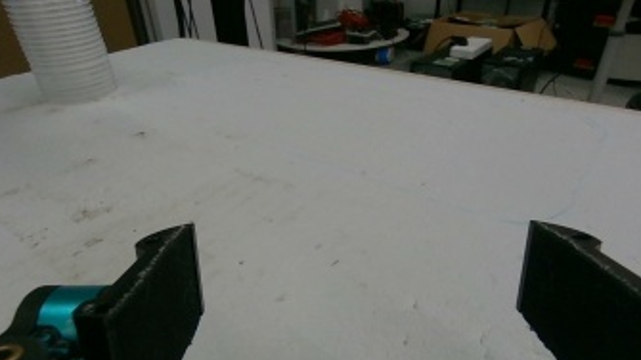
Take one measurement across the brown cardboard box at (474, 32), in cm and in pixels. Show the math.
Actual span ≈ 46.9 cm
Endpoints: (429, 32), (552, 32)
Span in the image = 552 − 429 = 123 px
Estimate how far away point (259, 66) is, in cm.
46.9
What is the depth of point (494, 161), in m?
0.26
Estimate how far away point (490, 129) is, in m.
0.30
